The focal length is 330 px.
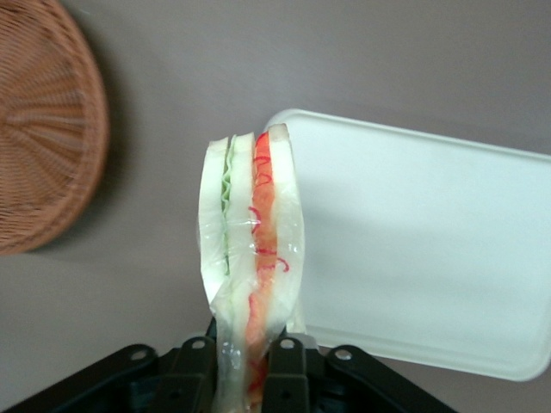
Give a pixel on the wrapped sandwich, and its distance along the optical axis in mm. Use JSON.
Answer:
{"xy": [251, 249], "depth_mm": 139}

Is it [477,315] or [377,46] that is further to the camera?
[477,315]

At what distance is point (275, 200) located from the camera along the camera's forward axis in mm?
149

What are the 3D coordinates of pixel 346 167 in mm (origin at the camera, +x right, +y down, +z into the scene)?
(76, -48, 369)

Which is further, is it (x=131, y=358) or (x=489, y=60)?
(x=489, y=60)

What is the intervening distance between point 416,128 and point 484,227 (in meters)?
0.138

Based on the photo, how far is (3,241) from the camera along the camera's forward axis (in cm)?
35.2

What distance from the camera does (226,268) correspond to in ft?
0.456

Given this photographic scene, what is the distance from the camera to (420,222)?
37.7 cm

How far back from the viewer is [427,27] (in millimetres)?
340

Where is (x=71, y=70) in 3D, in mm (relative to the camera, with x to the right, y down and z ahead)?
(-215, -146, 345)

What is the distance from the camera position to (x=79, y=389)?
0.305 feet

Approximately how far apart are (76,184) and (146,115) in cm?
10.3

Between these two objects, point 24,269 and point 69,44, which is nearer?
point 69,44

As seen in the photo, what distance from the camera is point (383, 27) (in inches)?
13.44

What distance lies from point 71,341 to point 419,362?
442 mm

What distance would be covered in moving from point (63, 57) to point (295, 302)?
1.201ft

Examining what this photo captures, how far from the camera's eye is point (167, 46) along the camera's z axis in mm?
352
